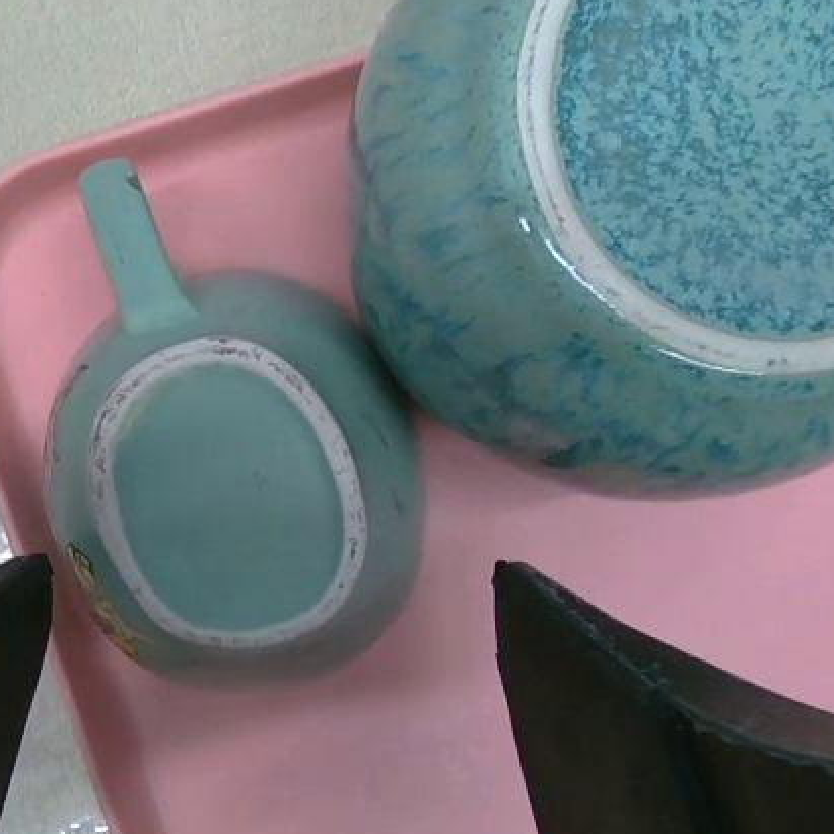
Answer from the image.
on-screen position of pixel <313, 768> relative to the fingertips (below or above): below
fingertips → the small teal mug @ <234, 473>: 3.3 cm
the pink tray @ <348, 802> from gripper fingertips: 7.1 cm
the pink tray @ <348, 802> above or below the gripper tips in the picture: below
